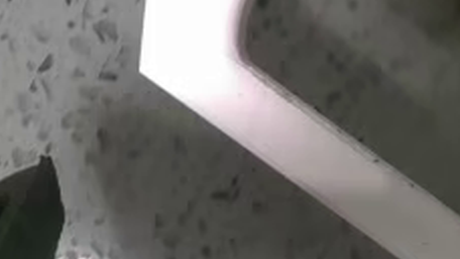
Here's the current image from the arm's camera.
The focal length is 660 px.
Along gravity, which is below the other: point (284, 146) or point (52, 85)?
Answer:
point (52, 85)
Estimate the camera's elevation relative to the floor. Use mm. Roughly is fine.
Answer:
147
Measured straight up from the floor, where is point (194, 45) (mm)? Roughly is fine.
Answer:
38
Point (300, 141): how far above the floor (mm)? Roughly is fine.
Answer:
37
